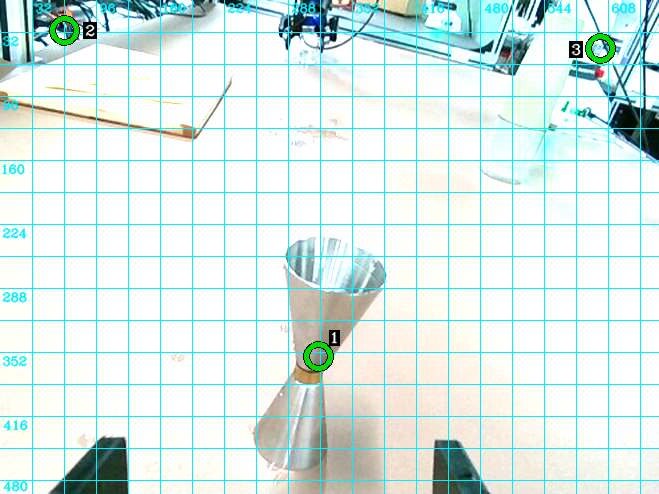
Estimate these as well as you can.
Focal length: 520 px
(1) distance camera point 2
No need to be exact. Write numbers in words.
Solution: nine hundred forty-eight millimetres
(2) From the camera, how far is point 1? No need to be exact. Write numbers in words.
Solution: two hundred forty-four millimetres
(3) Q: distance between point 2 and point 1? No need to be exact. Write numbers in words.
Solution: nine hundred sixty-nine millimetres
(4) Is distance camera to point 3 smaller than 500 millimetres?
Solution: no
